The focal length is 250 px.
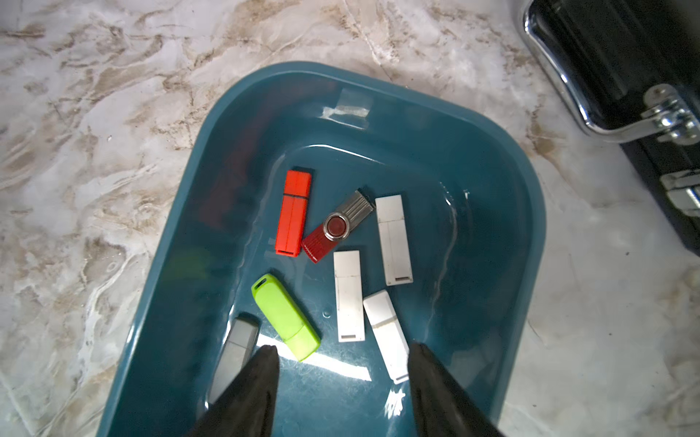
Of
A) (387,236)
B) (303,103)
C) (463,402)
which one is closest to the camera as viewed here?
(463,402)

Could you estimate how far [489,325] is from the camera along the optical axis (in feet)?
0.386

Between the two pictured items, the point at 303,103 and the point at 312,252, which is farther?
the point at 312,252

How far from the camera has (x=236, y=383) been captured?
72mm

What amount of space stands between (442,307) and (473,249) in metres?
0.042

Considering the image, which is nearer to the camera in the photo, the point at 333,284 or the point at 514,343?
the point at 514,343

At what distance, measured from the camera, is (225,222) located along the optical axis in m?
0.151

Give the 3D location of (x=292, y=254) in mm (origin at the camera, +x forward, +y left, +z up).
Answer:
(168, 36, -23)

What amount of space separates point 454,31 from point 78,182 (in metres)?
0.303

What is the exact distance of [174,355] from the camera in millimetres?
143

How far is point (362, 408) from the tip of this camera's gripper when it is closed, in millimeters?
101

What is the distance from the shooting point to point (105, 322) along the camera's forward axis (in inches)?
7.12

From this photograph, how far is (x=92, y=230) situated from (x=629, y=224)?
0.386 m

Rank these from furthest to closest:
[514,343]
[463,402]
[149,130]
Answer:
[149,130] > [514,343] > [463,402]

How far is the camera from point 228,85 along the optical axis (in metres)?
0.186

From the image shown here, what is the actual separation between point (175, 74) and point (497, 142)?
8.86 inches

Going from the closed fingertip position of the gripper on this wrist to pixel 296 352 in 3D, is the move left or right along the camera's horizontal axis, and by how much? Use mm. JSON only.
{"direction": "left", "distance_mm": 33}

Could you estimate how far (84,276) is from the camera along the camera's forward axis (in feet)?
0.602

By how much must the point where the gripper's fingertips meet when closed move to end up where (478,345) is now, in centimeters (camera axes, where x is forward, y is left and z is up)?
(2.6, -6.5, -0.8)

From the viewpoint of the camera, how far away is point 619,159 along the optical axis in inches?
6.67

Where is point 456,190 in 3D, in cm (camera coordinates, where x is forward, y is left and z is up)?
(16.3, -7.4, 1.7)

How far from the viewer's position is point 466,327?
0.440ft

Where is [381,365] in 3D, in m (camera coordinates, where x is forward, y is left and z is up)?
(0.168, -0.025, -0.094)

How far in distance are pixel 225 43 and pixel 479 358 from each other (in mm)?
255

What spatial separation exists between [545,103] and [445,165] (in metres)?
0.095

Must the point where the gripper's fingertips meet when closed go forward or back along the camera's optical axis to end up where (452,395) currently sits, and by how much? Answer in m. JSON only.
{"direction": "back", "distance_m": 0.028}
